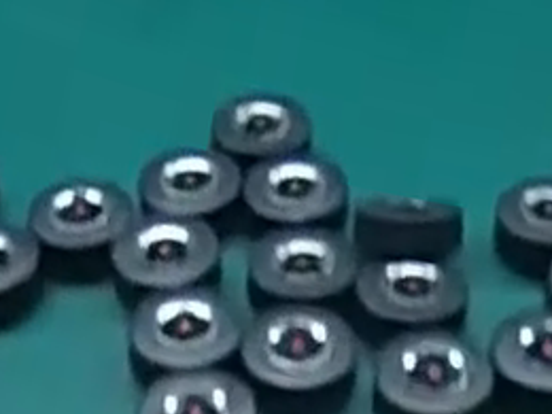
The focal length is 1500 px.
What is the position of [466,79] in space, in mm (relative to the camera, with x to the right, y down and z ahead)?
(103, -69, 825)

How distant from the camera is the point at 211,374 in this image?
0.47 m

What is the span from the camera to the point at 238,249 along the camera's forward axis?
1.752 feet

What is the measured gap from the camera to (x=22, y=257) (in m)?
0.52

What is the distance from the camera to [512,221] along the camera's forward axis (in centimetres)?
53.1

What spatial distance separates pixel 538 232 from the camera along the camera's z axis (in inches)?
20.79

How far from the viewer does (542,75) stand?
823mm

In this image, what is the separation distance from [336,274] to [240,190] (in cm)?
5.6

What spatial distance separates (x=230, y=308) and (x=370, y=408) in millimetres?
58

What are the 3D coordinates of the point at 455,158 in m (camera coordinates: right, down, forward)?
(0.099, -0.027, 0.831)

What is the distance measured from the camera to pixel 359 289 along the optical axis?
19.87 inches

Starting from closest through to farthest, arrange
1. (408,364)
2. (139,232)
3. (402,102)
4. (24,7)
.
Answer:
1. (408,364)
2. (139,232)
3. (24,7)
4. (402,102)

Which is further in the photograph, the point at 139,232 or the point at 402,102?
the point at 402,102

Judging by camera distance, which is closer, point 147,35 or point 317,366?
point 317,366

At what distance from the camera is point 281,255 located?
0.52m

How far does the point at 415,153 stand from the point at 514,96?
62 mm

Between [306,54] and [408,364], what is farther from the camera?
[306,54]

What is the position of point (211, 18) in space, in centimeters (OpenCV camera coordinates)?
(-3.4, -9.8, 79.1)

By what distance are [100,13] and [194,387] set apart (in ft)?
1.11

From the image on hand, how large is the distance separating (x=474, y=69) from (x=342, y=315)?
35.7 cm

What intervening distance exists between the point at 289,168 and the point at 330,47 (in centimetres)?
27.3

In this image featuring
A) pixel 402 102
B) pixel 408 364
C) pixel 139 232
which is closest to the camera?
pixel 408 364

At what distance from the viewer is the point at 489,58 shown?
2.703 feet
